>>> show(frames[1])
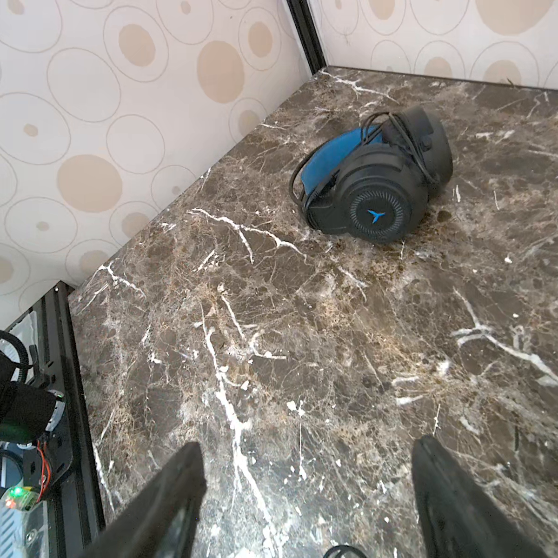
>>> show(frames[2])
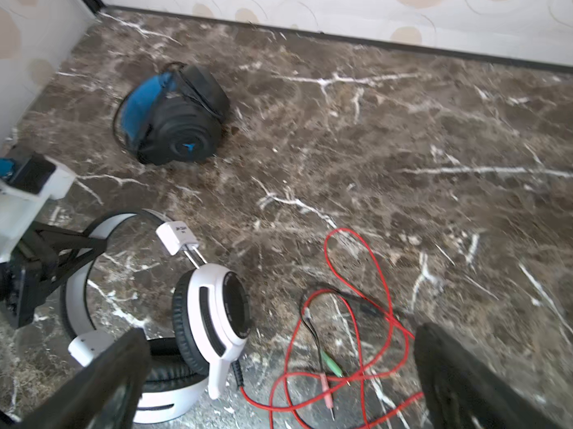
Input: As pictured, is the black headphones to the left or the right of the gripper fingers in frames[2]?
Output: Left
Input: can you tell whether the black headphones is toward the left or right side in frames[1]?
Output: Right
